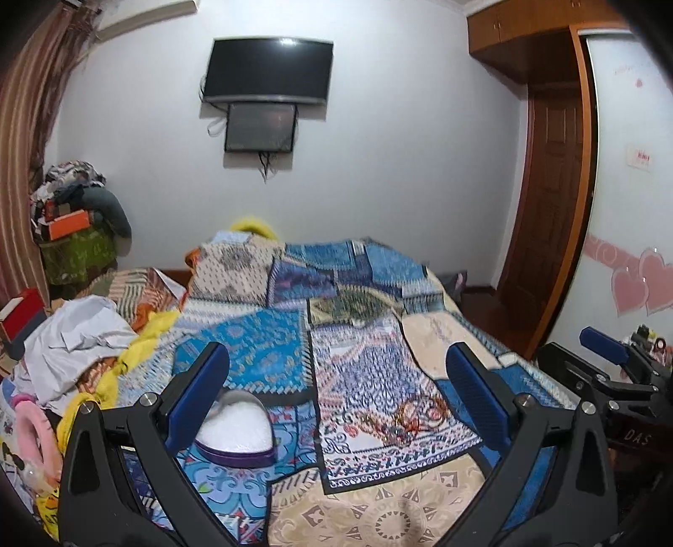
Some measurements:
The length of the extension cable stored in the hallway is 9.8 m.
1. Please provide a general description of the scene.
The photo shows a bedroom in which a bed is covered with a patchwork of patterned fabric in blue, beige and white. A pile of beaded jewellery and an open container with a white interior rest on the bed, while clothes and other belongings are heaped along the left side. Dark screens are mounted on the pale wall behind the bed, and a brown door stands to the right.
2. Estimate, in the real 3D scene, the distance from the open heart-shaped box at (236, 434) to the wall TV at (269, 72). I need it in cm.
approximately 159 cm
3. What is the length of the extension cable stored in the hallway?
The extension cable stored in the hallway is 9.8 m long.
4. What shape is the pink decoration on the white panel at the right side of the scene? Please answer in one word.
Heart
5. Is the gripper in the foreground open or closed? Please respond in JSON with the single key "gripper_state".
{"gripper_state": "open"}
